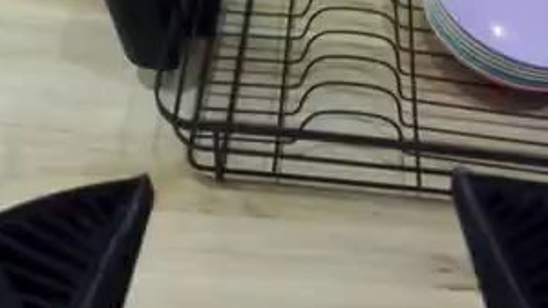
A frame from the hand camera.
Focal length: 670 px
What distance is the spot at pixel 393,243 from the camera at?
Roughly 49.0 centimeters
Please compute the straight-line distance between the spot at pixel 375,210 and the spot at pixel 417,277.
Roughly 5.9 centimeters
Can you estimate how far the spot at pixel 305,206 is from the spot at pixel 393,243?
Roughly 7.0 centimeters
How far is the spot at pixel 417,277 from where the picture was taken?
Roughly 47.6 centimeters
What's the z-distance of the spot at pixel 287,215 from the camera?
Roughly 49.7 centimeters
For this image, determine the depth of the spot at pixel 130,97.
Roughly 54.7 centimeters
